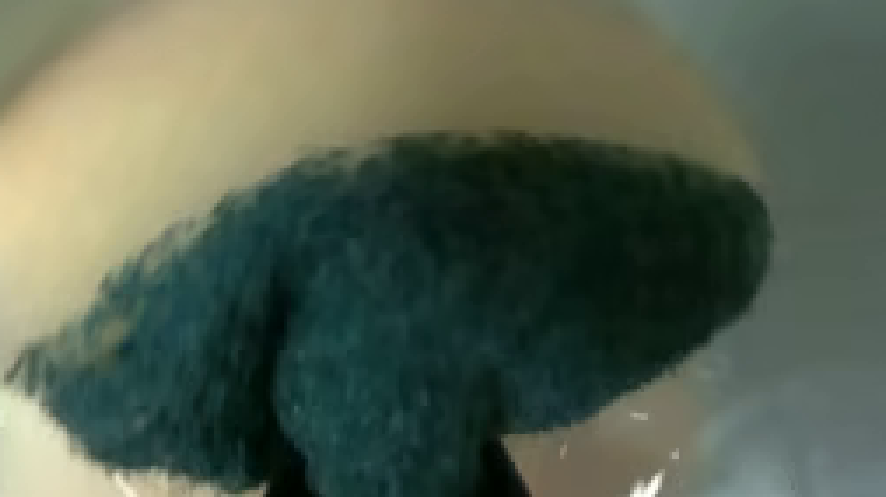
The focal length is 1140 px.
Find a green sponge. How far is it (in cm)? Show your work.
Position in the image: (421, 295)
Endpoints: (299, 163), (489, 440)
Span in the image = √((489 − 299)² + (440 − 163)²) = 336 px
Real span ≈ 2.5 cm
Depth = focal length × real span ÷ span in the image = 1140 × 2.5 ÷ 336 = 8.5 cm
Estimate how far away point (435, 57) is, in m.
0.092
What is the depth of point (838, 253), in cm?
10.4
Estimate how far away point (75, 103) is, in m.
0.089
